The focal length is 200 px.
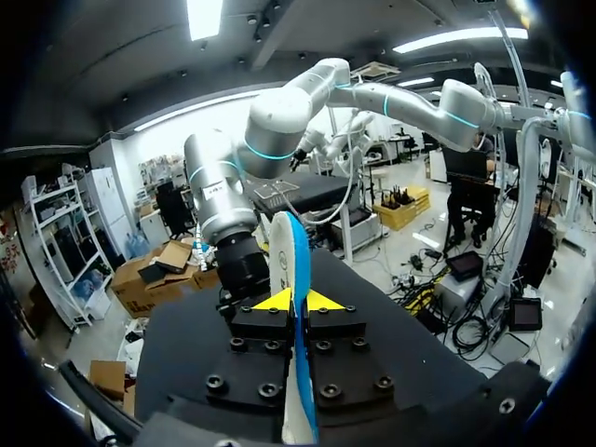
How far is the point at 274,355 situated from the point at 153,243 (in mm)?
4080

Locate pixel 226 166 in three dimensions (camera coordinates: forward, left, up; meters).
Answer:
(0.320, 0.128, 0.092)

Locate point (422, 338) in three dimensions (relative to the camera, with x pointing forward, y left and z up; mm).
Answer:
(282, -244, -239)

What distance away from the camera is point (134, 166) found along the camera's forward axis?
328.0 centimetres

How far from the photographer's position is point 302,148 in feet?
4.43

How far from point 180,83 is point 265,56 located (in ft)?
6.21

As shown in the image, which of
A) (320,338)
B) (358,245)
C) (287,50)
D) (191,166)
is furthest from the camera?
(287,50)

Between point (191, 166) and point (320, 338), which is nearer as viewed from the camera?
point (320, 338)

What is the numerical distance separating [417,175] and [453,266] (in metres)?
3.78

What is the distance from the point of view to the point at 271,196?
4.180ft

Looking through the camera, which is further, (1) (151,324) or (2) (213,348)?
(1) (151,324)

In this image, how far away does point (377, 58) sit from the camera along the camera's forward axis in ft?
11.43

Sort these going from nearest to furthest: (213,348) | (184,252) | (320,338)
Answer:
(320,338) < (213,348) < (184,252)

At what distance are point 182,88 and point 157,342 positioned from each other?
4522 millimetres

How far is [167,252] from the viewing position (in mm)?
1196

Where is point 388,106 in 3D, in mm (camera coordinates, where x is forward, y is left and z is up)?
(413, -230, 291)

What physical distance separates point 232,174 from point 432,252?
6.151 feet

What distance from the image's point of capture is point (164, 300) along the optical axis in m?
1.06

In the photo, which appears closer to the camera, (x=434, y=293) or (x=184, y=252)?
(x=434, y=293)

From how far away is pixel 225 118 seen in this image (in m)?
3.88

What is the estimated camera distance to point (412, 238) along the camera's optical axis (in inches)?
73.76

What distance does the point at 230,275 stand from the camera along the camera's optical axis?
25.7 centimetres

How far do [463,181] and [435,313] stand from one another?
1.00 m
